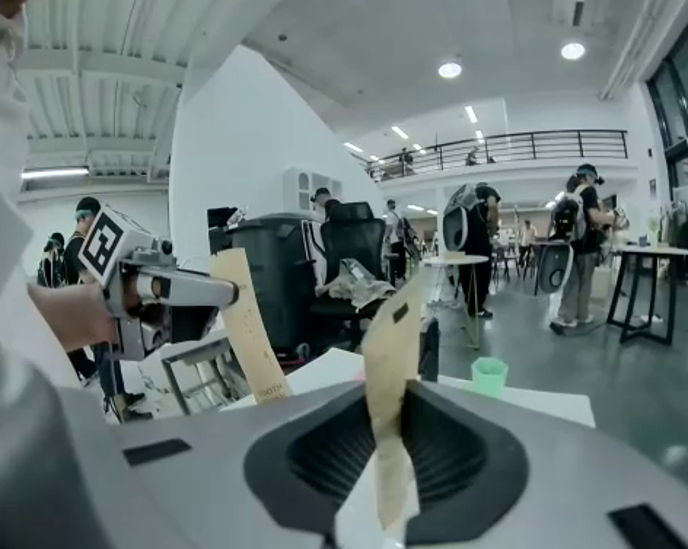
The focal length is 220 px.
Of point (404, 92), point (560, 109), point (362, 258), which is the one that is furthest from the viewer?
point (404, 92)

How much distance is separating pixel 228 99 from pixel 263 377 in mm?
3172

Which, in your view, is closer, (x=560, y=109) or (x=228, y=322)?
(x=228, y=322)

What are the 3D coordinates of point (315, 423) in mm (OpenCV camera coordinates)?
(-13, 56, 76)

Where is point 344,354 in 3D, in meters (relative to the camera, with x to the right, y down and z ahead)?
(-0.003, 0.251, 0.676)

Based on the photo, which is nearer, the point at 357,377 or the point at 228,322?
the point at 228,322

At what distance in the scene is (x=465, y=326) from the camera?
1.765m

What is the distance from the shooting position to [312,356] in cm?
162.9

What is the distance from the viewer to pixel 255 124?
249.6 cm

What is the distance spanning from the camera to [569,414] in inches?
9.63

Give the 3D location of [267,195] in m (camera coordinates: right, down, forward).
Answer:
(-1.003, -0.992, 2.758)

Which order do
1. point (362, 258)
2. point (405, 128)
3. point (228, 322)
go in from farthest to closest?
point (405, 128) > point (362, 258) > point (228, 322)

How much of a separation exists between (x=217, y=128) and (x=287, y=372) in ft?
8.450

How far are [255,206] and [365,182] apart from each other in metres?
2.570

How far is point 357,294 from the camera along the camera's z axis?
141.4cm

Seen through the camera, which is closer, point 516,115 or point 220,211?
point 220,211

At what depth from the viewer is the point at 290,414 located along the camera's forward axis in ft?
0.260

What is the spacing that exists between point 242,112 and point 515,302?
13.443 feet

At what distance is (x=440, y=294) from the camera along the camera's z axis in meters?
2.866

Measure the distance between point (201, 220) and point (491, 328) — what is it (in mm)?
2492

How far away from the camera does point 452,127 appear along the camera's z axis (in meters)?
5.939

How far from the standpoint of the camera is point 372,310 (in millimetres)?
1285

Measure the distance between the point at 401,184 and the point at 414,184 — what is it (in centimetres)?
39.9
